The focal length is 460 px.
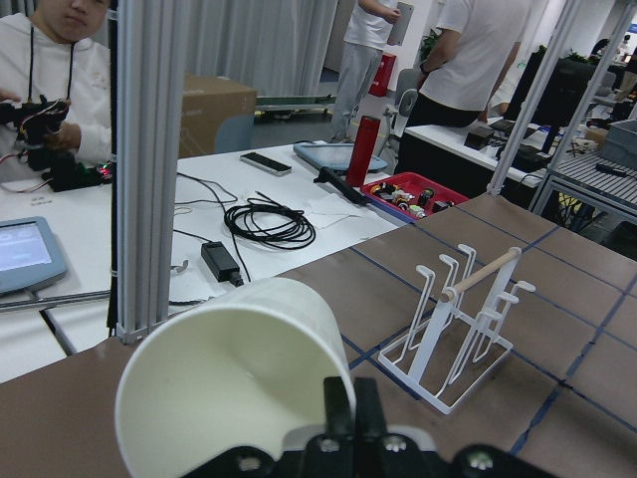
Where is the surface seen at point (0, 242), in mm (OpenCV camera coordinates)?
(-593, 3, 851)

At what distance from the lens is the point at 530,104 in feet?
4.313

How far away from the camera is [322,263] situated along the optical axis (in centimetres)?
93.4

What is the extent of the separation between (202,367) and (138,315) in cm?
46.3

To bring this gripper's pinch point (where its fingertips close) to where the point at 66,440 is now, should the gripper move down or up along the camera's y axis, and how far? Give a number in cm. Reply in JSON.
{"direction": "down", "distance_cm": 16.4}

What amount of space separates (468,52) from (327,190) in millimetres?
1346

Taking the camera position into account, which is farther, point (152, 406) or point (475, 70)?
point (475, 70)

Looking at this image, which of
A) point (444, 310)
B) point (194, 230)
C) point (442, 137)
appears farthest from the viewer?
point (442, 137)

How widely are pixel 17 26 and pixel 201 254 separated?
926 mm

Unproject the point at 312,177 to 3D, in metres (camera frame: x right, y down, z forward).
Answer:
(-0.029, -0.206, 1.506)

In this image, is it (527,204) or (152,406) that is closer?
(152,406)

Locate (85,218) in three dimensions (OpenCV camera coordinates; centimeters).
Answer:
(-52.9, -5.0, 103.5)

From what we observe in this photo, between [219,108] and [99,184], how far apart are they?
213.9 cm

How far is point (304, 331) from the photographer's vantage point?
0.148m

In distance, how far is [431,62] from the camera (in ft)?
7.733

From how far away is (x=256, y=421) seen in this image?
0.207 meters

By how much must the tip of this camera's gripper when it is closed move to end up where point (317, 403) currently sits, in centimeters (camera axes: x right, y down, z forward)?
(-1.4, 1.8, 5.2)

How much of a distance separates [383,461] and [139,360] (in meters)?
0.096

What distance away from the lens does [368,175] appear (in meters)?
1.577

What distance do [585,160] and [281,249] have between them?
1746mm

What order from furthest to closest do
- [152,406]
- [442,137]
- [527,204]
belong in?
[442,137] → [527,204] → [152,406]

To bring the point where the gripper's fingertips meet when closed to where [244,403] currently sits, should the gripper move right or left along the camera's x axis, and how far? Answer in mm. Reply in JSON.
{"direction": "left", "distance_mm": 47}

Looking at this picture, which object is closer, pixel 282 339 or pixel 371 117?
pixel 282 339

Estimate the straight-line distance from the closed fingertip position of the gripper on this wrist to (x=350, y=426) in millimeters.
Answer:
35

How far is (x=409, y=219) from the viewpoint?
131.2cm

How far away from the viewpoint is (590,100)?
68.68 inches

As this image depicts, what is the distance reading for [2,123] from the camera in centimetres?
107.4
